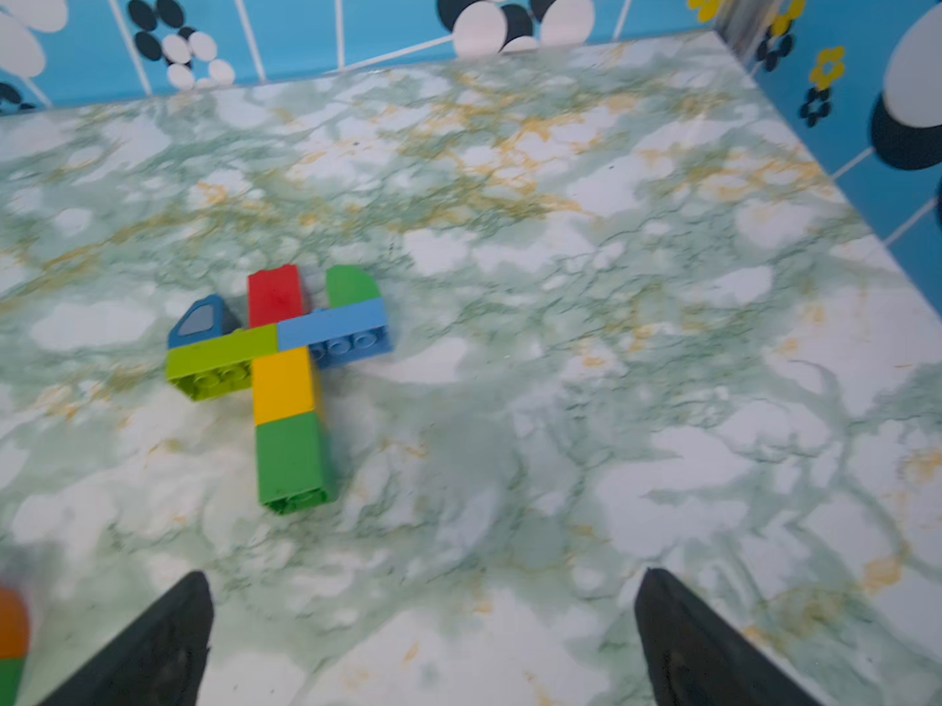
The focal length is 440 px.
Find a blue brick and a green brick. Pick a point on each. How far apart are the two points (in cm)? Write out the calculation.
Blue brick: at (343, 333), depth ≈ 25.1 cm
Green brick: at (295, 470), depth ≈ 21.3 cm
Offset in the image plane ≈ 6.6 cm
Depth offset = 25.1 - 21.3 = 3.8 cm
Straight-line distance = √(offset in the image plane² + depth offset²) = √(6.6² + 3.8²) = 7.6 cm
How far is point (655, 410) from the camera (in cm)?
25.5
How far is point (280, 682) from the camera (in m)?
0.200
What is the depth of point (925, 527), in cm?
22.1
